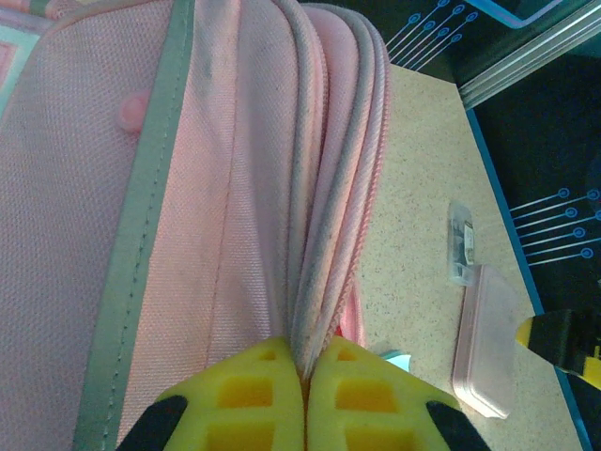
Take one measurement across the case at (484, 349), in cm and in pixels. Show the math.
Actual size ≈ 20.7 cm
Endpoints: (482, 414), (488, 266)
Size in the image = √((488 − 482)² + (414 − 266)²) = 148 px
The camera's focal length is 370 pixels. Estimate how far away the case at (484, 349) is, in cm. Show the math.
Depth = focal length × actual size ÷ size in the image = 370 × 20.7 ÷ 148 = 51.8 cm
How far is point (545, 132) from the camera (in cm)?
66.7
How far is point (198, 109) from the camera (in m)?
0.138
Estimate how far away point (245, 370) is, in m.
0.073
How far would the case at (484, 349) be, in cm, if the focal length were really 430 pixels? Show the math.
Depth = focal length × actual size ÷ size in the image = 430 × 20.7 ÷ 148 = 60.1 cm
